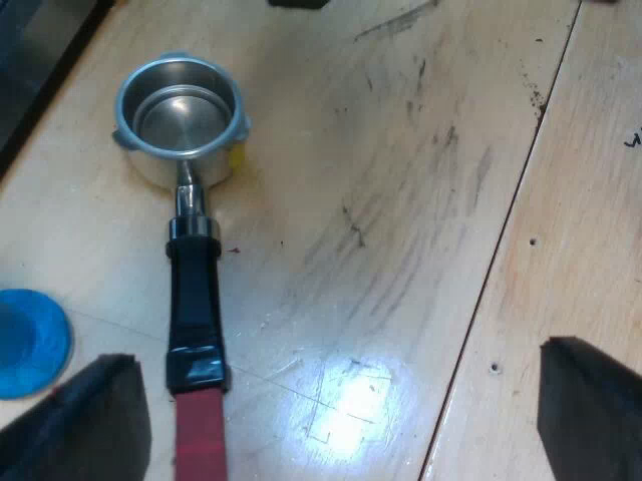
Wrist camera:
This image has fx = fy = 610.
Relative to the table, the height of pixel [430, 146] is 0 mm.
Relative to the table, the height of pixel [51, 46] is 33 mm.
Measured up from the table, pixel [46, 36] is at 39 mm.
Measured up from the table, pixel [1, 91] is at 44 mm.
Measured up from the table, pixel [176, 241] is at 23 mm.
